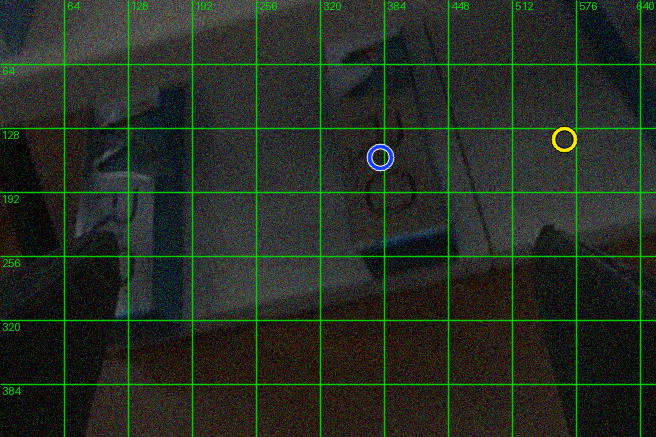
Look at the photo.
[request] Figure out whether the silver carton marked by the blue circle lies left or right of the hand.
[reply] right
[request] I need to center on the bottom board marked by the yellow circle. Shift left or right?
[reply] right
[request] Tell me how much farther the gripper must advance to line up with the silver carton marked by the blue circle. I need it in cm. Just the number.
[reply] 16.1
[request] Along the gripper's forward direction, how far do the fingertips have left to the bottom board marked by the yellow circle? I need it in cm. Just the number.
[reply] 18.9
